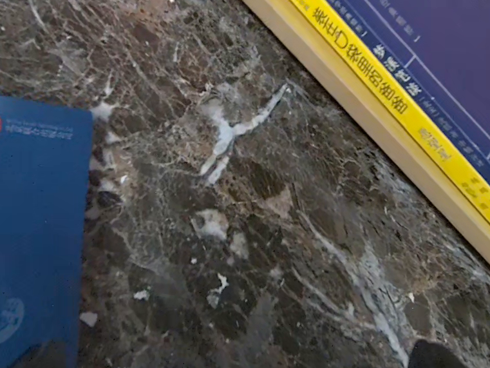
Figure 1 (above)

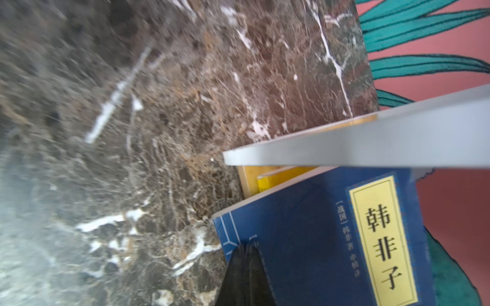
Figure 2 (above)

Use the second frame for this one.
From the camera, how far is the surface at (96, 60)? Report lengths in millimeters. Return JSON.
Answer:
{"estimate_mm": 126}
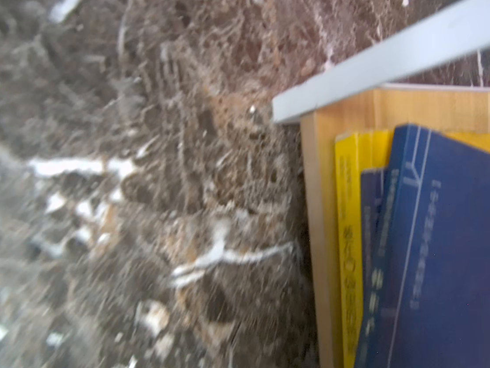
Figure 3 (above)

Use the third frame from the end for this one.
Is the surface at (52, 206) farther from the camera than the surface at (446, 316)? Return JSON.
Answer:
{"estimate": false}
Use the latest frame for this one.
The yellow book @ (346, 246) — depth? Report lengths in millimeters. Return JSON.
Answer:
{"estimate_mm": 133}
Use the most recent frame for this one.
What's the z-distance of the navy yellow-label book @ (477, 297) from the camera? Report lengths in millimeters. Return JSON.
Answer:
{"estimate_mm": 122}
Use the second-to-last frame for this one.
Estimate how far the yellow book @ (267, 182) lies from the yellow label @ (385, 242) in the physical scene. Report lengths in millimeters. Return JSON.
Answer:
{"estimate_mm": 90}
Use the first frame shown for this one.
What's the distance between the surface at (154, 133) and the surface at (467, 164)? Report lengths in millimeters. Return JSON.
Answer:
{"estimate_mm": 138}
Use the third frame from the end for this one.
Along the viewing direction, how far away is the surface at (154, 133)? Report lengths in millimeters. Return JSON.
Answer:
{"estimate_mm": 194}
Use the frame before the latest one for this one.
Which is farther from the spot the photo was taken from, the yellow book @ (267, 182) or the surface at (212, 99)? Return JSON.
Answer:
{"estimate": "surface at (212, 99)"}
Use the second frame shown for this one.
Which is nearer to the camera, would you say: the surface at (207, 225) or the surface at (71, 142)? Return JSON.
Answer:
{"estimate": "surface at (71, 142)"}
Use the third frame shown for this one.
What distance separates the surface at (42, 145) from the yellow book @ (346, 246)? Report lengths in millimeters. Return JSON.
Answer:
{"estimate_mm": 134}
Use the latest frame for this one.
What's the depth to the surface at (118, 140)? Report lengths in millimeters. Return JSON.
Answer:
{"estimate_mm": 135}
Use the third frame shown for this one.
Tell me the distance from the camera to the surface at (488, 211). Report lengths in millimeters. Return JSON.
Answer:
{"estimate_mm": 125}
